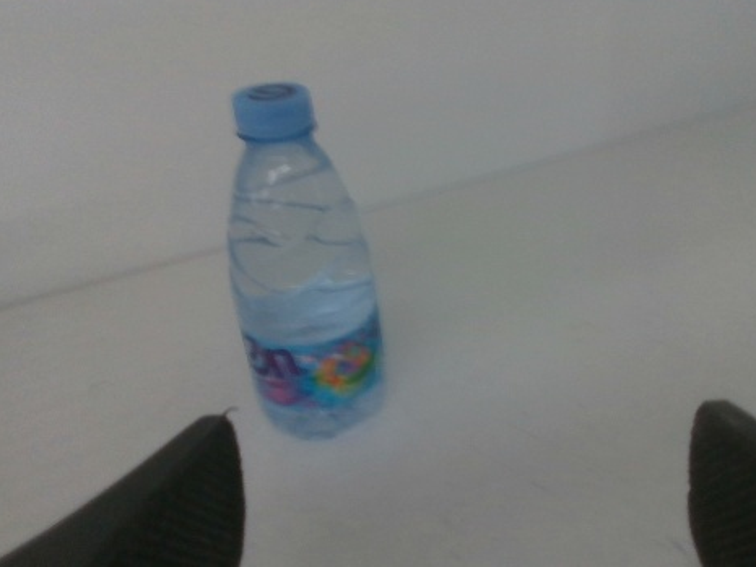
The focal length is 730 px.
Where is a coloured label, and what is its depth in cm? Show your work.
Pixel: (319, 369)
Edge pixels: (253, 375), (377, 358)
Apparent span = sqrt((377 - 253)^2 + (375 - 358)^2) = 125 px
Actual span: about 5.8 cm
Depth = focal length * actual span / apparent span = 730 * 5.8 / 125 = 33.9 cm
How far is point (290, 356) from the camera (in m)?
0.328
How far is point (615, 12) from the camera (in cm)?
59.4
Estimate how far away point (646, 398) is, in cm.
37.2
